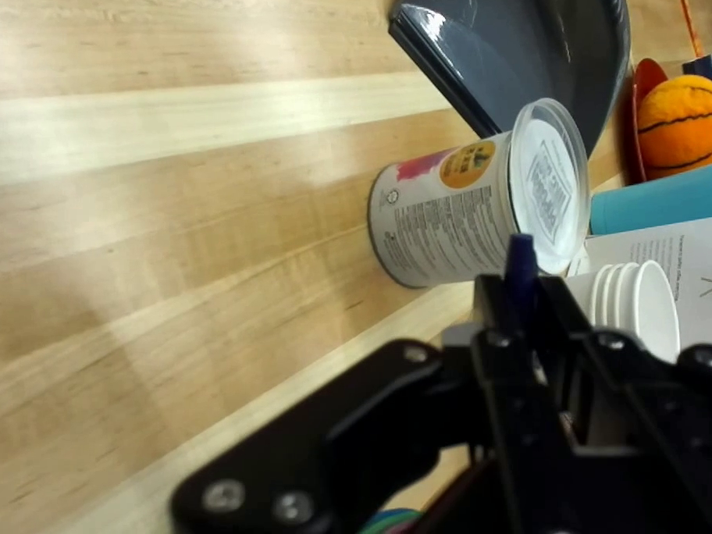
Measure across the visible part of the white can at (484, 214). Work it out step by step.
Real span: about 12.2 cm
Opposite edges: (380, 261), (585, 170)
Span in pixels = sqrt((585 - 380)^2 + (261 - 170)^2) = 224 px
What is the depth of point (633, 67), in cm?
75.2
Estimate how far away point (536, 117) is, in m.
0.278
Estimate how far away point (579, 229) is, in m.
0.307
